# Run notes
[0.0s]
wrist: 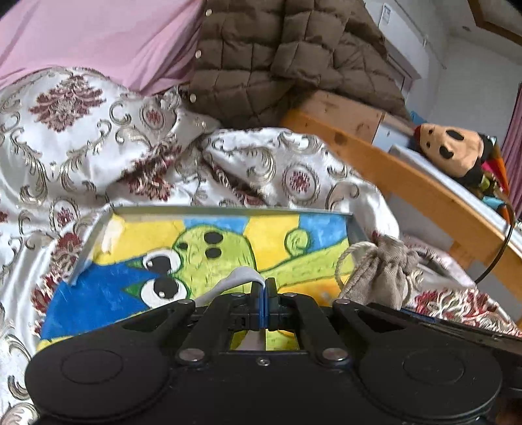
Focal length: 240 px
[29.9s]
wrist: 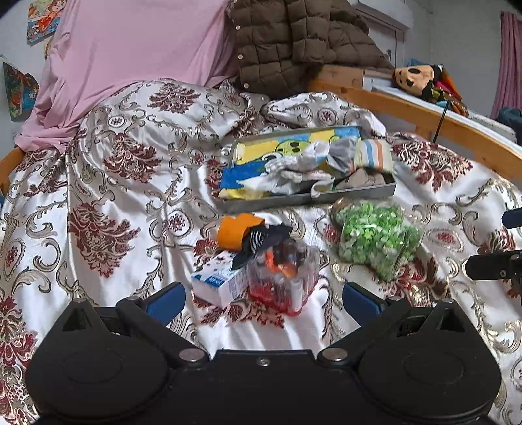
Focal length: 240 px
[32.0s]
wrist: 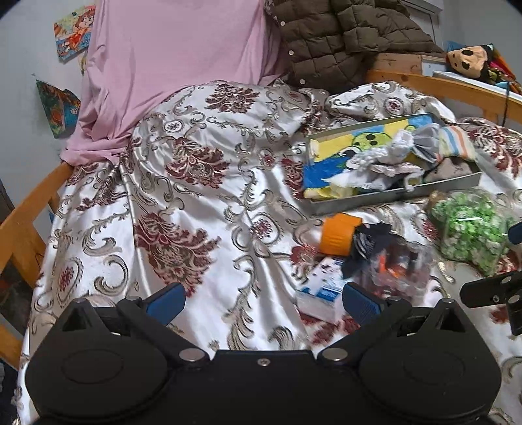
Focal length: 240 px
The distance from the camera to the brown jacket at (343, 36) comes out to 26.8 inches.
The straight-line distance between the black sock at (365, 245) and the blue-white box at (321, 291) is 3.2 inches.
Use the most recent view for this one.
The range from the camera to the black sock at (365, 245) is 11.2 inches.
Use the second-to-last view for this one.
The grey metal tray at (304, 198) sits 18.5 inches from the camera.
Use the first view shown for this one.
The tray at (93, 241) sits 10.3 inches from the camera.
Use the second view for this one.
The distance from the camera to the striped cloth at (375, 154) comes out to 18.4 inches.
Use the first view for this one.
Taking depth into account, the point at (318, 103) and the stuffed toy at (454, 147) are 12.9 inches apart.
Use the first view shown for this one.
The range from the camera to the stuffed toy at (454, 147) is 15.3 inches.
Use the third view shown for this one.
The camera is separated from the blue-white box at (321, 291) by 10.2 inches.
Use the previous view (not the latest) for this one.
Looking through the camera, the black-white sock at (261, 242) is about 13.7 inches away.
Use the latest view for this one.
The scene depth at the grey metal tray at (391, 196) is 15.4 inches.
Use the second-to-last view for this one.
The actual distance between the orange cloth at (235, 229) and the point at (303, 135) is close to 16.0 inches.
